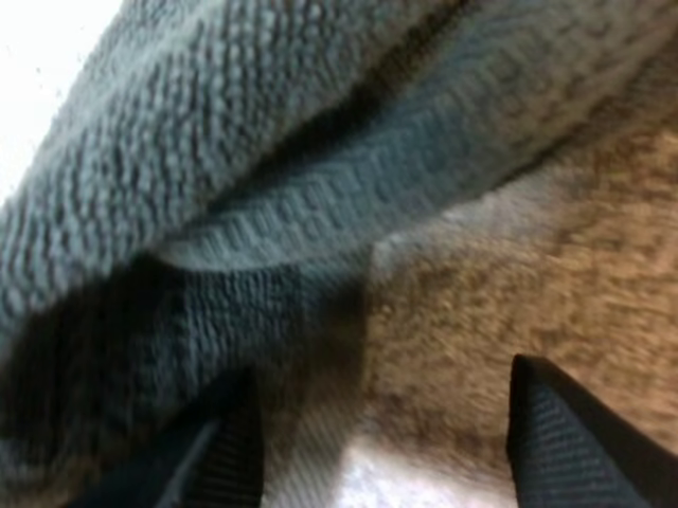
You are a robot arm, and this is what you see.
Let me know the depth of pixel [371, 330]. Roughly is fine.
About 165 mm from the camera.
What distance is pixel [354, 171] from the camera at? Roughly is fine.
Maybe 131 mm.
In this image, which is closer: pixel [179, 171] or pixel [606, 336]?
Pixel [179, 171] is closer.
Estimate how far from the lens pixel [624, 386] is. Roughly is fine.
Depth: 146 mm.
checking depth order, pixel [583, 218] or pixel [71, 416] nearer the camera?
Pixel [71, 416] is the nearer one.
